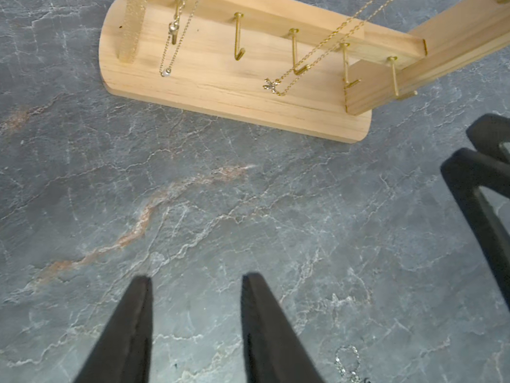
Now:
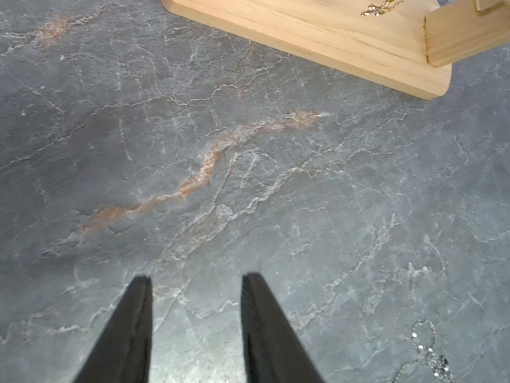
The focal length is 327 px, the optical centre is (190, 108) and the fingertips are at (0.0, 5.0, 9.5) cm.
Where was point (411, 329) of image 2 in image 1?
[334, 354]
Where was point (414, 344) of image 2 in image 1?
[337, 368]
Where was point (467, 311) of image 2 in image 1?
[392, 336]
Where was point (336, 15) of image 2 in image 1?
[256, 80]
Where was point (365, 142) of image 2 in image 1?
[289, 187]
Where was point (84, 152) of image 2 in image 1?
[39, 217]
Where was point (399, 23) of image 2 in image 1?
[318, 79]
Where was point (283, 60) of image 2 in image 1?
[212, 123]
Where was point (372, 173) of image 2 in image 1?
[296, 215]
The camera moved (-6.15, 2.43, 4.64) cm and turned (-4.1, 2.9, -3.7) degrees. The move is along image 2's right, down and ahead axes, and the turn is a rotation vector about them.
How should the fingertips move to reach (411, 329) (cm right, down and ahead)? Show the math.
Match in image 1: (334, 354)
Lens distortion: small
Without the rotation = (334, 354) rotated by (4.1, -2.9, 3.7) degrees = (294, 323)
Shift in x = 294 − 411 = -117 px
Pixels from centre = 294 − 190 = 104 px
Depth = (focal length × move right − pixels from centre × move ahead) / shift = (327 × (-6.15) − 104 × 4.64) / (-117) = (-2011.05 − 482.56) / (-117) = -2493.61 / (-117) = 21.3 cm
Right of the camera ≈ 14.4 cm
Down from the camera ≈ 13.5 cm
Offset = (right, down, depth) − fingertips = (14.4, 13.5, 21.3) − (0.0, 5.0, 9.5) = (14.4, 8.5, 11.8) cm
Between the fingers? no
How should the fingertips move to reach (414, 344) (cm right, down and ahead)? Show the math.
Match in image 1: (337, 368)
Lens distortion: small
Without the rotation = (337, 368) rotated by (4.1, -2.9, 3.7) degrees = (296, 335)
Shift in x = 296 − 414 = -118 px
Pixels from centre = 296 − 190 = 106 px
Depth = (focal length × move right − pixels from centre × move ahead) / shift = (327 × (-6.15) − 106 × 4.64) / (-118) = (-2011.05 − 491.84) / (-118) = -2502.89 / (-118) = 21.2 cm
Right of the camera ≈ 14.5 cm
Down from the camera ≈ 14.4 cm
Offset = (right, down, depth) − fingertips = (14.5, 14.4, 21.2) − (0.0, 5.0, 9.5) = (14.5, 9.4, 11.7) cm
Between the fingers? no
